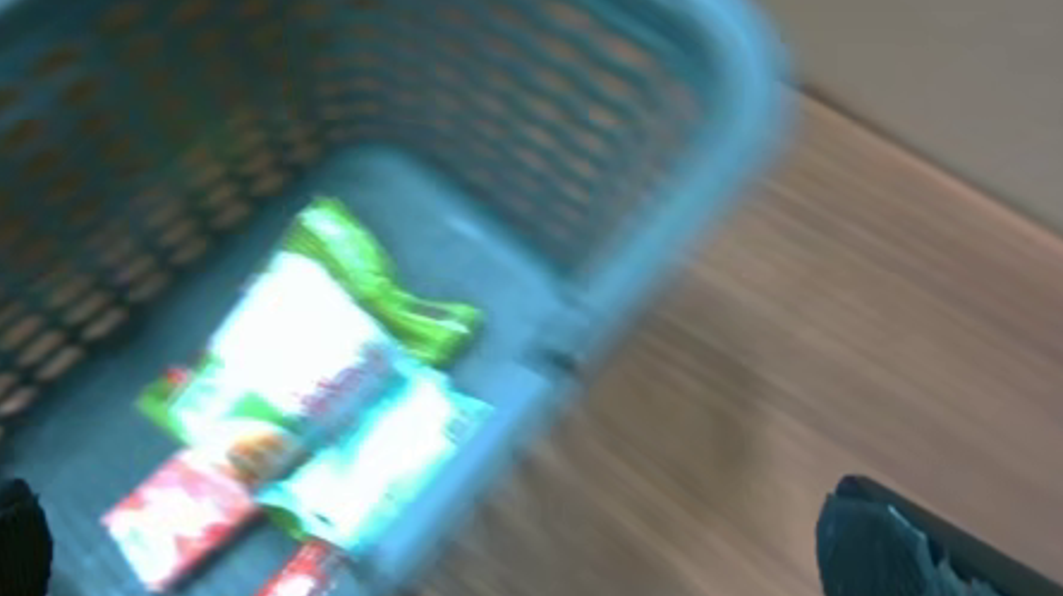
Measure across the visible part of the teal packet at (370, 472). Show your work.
Physical size ~ 12.5 cm
Opposite edges: (293, 534), (465, 397)
Apparent size = sqrt((465 - 293)**2 + (534 - 397)**2) = 220 px
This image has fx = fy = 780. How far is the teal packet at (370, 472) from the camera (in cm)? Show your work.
Distance from the camera = focal length * physical size / apparent size = 780 * 12.5 / 220 = 44.3 cm
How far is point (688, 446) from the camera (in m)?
0.506
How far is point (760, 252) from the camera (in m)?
0.569
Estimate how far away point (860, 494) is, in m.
0.086
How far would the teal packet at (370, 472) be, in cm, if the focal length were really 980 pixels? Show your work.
Distance from the camera = focal length * physical size / apparent size = 980 * 12.5 / 220 = 55.7 cm
